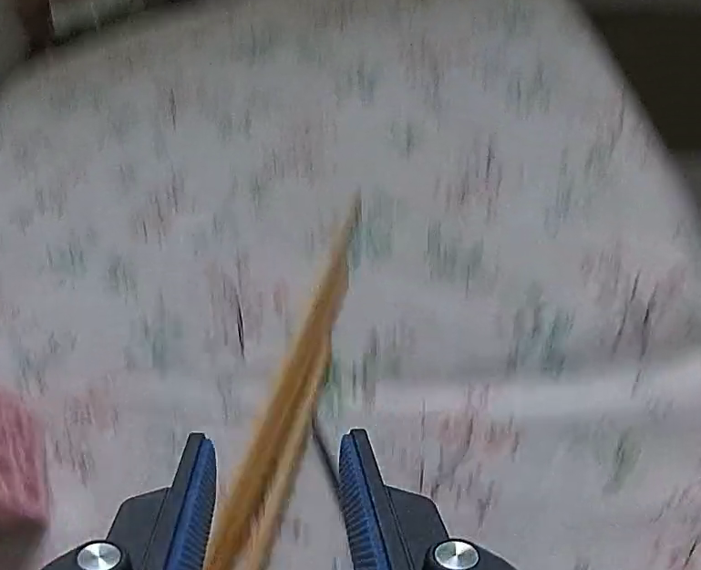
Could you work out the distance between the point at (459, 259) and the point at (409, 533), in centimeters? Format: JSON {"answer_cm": 21.8}
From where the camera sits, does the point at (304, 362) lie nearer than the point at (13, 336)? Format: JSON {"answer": true}
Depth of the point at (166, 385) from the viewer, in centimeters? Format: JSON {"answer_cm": 28.8}
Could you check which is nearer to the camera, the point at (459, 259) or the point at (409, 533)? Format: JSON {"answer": "point at (409, 533)"}
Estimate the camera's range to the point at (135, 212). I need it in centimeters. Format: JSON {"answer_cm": 36.2}
